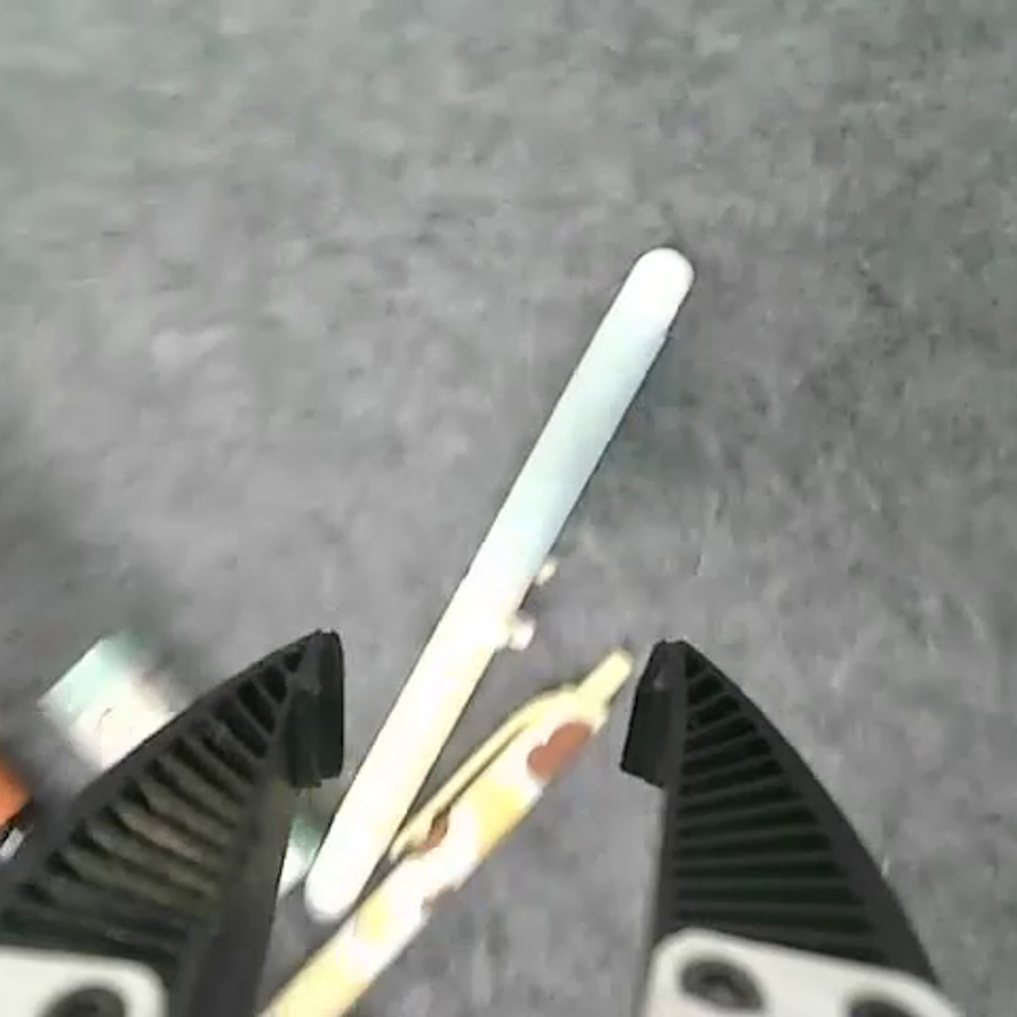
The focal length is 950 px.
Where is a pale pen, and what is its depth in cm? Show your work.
Position in the image: (518, 541)
Edges: (325, 920), (684, 259)
Span in the image = sqrt((684 - 325)^2 + (920 - 259)^2) = 752 px
Real span: about 15.0 cm
Distance from the camera = focal length * real span / span in the image = 950 * 15.0 / 752 = 18.9 cm
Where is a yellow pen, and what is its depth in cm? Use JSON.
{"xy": [460, 829], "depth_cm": 18.4}
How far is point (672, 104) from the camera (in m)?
0.195
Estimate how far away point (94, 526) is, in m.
0.200
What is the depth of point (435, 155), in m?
0.198
